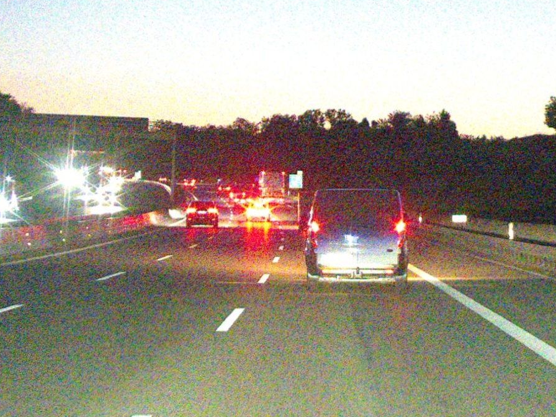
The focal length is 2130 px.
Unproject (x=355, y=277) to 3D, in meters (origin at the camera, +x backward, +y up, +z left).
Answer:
(-39.80, -1.29, -1.44)

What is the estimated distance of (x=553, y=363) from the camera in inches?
853

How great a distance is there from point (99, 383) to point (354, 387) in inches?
88.1

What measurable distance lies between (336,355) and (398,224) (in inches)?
636

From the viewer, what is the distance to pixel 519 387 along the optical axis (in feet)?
61.1

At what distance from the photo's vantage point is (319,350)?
76.1 ft

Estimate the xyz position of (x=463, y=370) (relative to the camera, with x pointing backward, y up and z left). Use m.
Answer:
(-20.58, -1.56, -1.80)

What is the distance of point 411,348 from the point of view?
2391cm

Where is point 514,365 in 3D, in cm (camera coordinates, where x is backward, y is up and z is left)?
(-2133, -157, -238)

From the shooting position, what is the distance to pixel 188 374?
64.6 ft

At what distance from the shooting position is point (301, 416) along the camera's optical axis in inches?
634

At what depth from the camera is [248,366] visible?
20.8m

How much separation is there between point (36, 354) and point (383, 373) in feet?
13.2

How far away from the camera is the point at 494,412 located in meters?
16.4

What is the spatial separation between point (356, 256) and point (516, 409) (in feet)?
72.9

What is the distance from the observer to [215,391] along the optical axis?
59.5ft
